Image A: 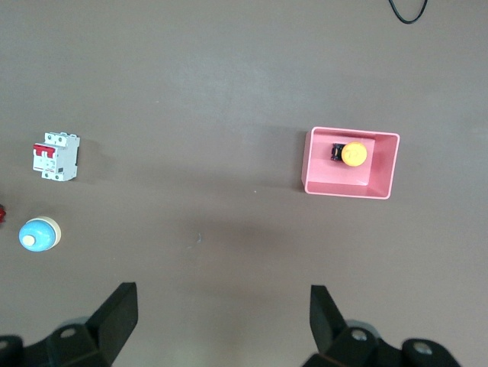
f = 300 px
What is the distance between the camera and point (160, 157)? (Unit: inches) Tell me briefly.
Close to 21.2 inches.
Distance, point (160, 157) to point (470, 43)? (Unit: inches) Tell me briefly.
Approximately 23.0 inches.
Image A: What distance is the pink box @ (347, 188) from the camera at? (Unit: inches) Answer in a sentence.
The pink box @ (347, 188) sits about 20.8 inches away.
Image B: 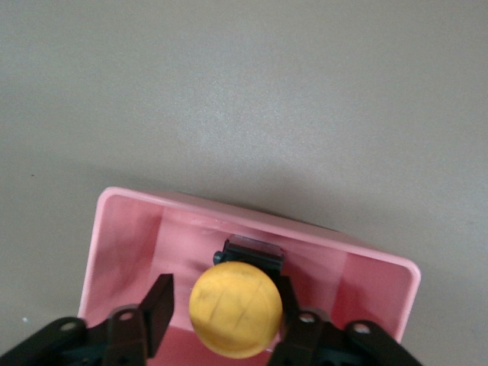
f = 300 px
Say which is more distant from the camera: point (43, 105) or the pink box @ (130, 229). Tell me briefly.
Farther: point (43, 105)
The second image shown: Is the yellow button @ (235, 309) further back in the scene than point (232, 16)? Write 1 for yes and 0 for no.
0
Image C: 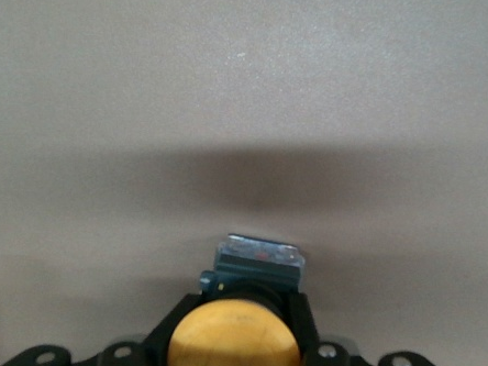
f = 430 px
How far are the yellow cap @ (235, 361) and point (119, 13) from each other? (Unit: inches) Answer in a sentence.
The distance is about 5.9 inches.
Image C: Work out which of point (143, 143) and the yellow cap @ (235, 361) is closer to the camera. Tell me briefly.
Closer: the yellow cap @ (235, 361)
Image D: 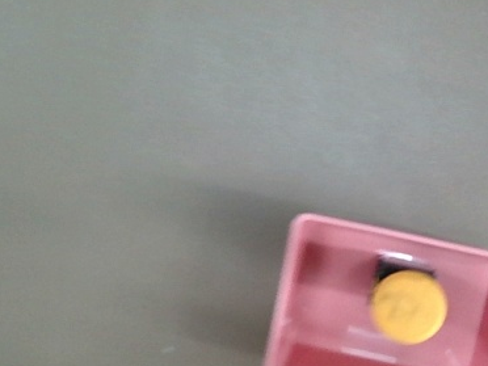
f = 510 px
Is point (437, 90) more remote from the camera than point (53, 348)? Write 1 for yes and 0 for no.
0
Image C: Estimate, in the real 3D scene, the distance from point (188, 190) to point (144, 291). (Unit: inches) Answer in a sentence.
The distance is about 2.1 inches.
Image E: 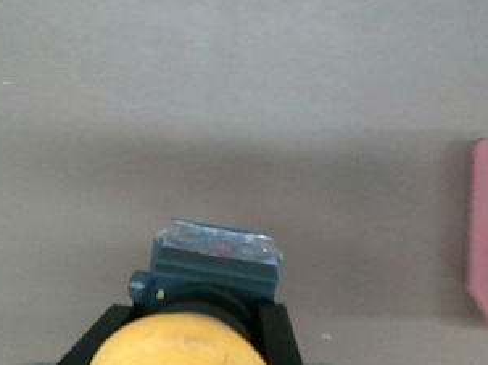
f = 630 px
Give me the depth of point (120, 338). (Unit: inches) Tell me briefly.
Estimated at 4.9 inches.
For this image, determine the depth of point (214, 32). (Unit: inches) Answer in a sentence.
It's 13.7 inches away.
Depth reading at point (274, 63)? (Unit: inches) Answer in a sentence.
The camera is 13.9 inches from point (274, 63).
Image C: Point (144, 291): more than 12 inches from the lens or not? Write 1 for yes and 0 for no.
0
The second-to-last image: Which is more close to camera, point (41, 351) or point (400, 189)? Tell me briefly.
point (400, 189)
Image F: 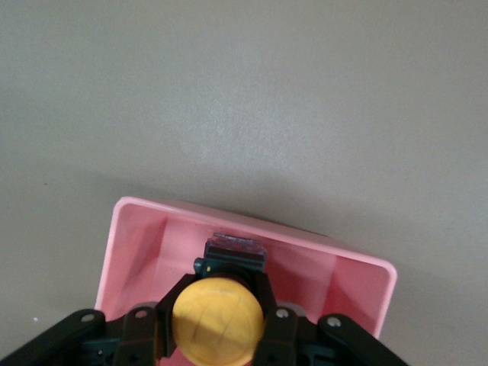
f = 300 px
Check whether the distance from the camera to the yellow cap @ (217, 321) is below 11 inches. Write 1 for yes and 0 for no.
1
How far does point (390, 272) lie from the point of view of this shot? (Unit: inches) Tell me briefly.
5.9 inches.
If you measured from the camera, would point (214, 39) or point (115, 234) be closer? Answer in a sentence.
Point (115, 234) is nearer.
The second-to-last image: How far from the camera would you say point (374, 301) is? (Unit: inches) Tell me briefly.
Somewhere near 14.9 inches.
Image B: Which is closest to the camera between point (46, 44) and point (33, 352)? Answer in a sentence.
Point (33, 352) is closest.
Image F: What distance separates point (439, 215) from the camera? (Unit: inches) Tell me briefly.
Estimated at 8.3 inches.
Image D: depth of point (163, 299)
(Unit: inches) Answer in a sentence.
It's 14.6 inches away.
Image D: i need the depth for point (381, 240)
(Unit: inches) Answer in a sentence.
That's 13.2 inches.
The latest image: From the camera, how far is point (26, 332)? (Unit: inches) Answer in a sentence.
Its depth is about 9.1 inches.
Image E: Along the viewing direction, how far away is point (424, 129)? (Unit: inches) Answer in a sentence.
The depth is 14.2 inches.
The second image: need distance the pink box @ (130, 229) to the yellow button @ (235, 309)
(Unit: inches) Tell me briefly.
About 3.0 inches, straight-line.
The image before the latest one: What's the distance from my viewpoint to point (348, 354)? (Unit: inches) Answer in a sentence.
That's 15.1 inches.
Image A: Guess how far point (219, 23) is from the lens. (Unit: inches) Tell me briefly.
About 19.6 inches from the camera.
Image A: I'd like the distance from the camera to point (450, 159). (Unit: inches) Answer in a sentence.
The depth is 21.7 inches.
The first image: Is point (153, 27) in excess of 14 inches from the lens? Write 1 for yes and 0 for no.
1
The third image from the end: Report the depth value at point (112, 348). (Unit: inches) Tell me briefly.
Looks like 14.9 inches.
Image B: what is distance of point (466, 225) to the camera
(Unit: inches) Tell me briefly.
Estimated at 7.6 inches.
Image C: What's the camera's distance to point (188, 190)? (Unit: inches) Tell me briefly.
7.7 inches, roughly.
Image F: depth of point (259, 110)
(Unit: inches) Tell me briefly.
8.3 inches, roughly.
